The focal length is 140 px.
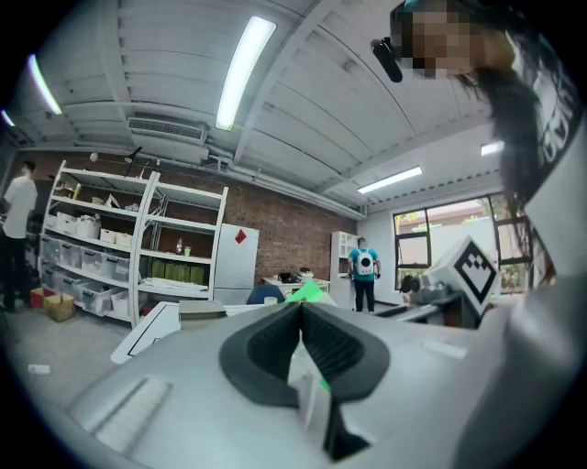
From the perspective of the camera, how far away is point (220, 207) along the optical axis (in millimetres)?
1658

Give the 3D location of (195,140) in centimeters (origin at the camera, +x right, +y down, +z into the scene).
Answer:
(-141.0, -132.8, 147.9)

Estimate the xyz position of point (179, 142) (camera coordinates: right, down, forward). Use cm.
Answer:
(-166.9, -132.3, 141.2)

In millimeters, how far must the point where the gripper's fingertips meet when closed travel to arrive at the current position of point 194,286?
2000

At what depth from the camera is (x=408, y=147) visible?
4.911 feet

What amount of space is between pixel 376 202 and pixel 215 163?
13.481ft

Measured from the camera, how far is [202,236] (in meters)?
2.00

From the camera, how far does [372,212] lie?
3.79 meters

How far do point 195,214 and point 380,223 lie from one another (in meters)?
4.46

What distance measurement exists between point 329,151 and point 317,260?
2.34m

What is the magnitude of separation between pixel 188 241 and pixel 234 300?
120.1 cm

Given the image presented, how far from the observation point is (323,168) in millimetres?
2522

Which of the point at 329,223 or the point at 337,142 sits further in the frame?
the point at 329,223

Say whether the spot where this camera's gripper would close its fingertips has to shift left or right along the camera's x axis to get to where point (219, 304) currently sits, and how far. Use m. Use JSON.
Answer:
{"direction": "left", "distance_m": 0.447}

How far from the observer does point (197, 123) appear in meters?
1.09

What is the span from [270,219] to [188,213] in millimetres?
1473

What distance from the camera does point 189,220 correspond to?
1925mm

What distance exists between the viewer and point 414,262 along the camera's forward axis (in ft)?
9.63

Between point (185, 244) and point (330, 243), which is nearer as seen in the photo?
point (185, 244)

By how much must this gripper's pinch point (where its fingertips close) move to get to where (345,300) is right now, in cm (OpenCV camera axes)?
(109.5, 143.5, 270.2)

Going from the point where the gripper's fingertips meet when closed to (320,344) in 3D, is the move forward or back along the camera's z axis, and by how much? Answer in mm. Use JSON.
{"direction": "back", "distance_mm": 28}

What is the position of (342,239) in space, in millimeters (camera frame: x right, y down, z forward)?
(1167, 131, 3343)

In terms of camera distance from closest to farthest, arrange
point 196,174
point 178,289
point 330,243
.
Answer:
point 178,289, point 196,174, point 330,243

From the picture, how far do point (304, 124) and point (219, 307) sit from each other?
217.2 centimetres

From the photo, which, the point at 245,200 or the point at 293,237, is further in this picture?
the point at 293,237

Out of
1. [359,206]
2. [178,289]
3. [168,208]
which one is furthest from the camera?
[359,206]

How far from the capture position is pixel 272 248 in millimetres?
2669
